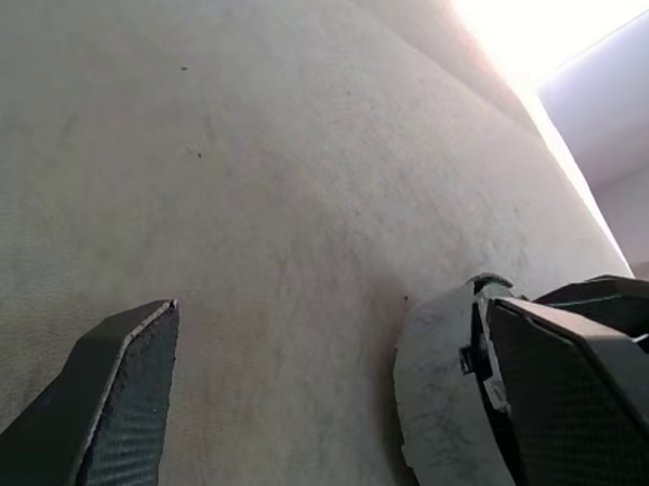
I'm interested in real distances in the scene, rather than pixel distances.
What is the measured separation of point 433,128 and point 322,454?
22.2 centimetres

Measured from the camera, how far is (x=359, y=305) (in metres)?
0.171

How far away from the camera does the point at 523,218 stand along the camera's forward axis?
370mm

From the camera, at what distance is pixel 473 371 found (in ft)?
0.481

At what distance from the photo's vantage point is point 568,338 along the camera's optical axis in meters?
0.080

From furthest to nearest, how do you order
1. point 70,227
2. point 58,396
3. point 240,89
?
point 240,89 > point 70,227 > point 58,396

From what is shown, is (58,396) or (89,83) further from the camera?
(89,83)

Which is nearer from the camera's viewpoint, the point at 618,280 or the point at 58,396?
the point at 58,396

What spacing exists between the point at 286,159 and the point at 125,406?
0.385 ft

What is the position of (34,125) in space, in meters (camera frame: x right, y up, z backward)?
(-0.058, 0.024, -0.113)

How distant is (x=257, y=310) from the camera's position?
0.135 meters

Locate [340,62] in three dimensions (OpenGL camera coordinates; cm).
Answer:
(0.6, 7.6, -25.5)

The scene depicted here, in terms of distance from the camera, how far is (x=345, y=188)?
0.660 ft

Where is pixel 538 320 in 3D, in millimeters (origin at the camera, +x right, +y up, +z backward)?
(31, -12, -90)

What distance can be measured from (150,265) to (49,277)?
23 mm

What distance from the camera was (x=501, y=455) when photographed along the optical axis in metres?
0.134

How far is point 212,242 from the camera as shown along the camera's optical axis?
5.32 inches

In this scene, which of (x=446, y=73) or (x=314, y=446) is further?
(x=446, y=73)

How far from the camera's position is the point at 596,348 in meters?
0.076

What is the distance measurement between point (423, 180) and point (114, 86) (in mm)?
157

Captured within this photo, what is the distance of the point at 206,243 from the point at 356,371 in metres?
0.052

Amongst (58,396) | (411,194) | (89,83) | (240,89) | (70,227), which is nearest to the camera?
(58,396)
